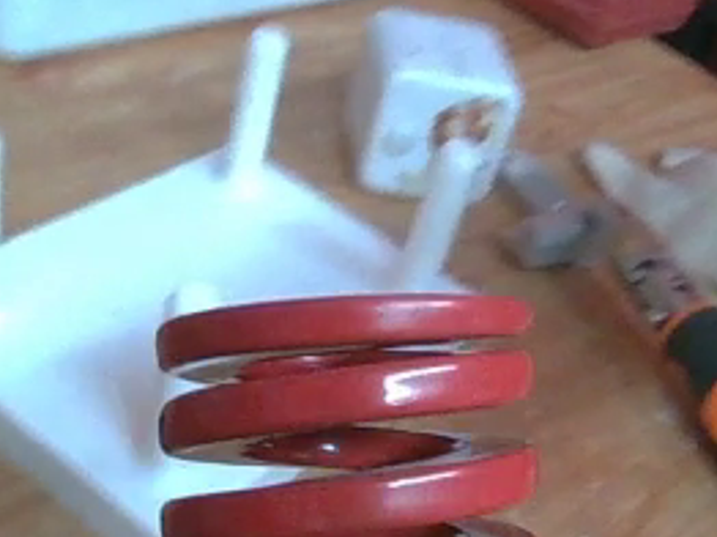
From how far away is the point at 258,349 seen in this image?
3.05 inches

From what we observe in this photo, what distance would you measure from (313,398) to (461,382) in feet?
0.034

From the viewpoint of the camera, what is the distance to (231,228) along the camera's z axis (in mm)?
377

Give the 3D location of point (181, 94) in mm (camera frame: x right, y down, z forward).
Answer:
(-76, -74, 471)

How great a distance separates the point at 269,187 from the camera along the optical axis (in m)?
0.403

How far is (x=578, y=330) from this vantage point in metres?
0.406

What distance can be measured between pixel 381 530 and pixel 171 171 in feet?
1.193

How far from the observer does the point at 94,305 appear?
32.7 centimetres

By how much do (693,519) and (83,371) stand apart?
19.6 centimetres

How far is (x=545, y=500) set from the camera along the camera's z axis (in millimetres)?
328

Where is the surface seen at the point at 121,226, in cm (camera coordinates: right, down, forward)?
(-8.0, -1.4, 36.3)

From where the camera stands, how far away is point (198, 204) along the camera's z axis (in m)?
0.383

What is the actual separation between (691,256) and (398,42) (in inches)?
5.98

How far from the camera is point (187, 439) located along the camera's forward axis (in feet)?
0.274

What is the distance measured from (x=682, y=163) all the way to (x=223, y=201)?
0.235 metres

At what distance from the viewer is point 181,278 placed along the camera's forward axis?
34.9 cm

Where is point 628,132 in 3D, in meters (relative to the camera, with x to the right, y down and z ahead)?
(0.137, -0.068, 0.552)
